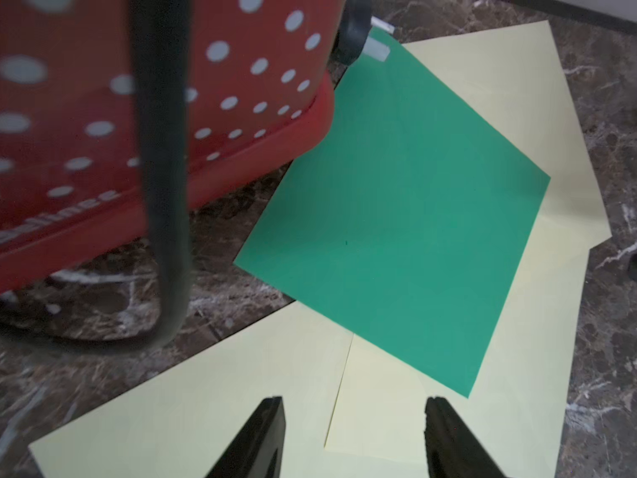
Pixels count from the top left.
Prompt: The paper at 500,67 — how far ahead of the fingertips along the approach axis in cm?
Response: 21.8cm

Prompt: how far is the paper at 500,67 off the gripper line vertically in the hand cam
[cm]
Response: up: 11.1cm

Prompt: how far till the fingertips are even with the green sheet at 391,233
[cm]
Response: 12.2cm

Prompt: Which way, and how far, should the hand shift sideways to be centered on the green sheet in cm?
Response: right: 2.7cm

